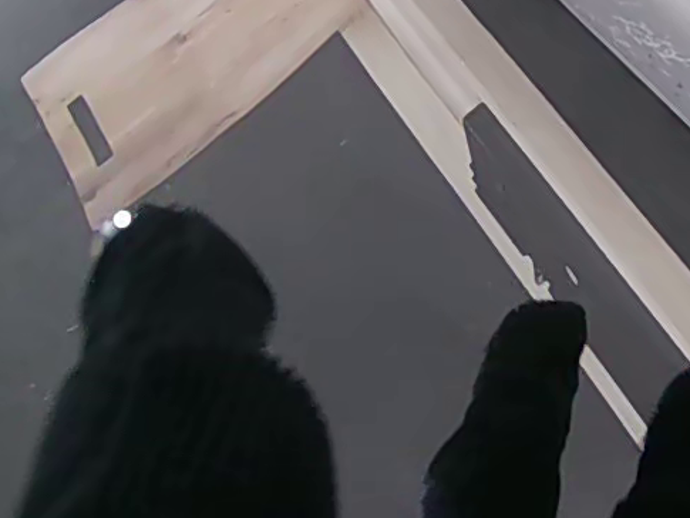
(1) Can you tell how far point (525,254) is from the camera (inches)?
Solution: Roughly 21.7 inches
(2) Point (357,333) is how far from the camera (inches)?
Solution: Roughly 23.5 inches
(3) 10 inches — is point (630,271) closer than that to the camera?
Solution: Nope
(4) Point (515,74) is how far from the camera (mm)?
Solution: Roughly 596 millimetres
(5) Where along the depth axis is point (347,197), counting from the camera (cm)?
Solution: Roughly 63.8 centimetres
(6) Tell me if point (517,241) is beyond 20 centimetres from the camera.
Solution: Yep
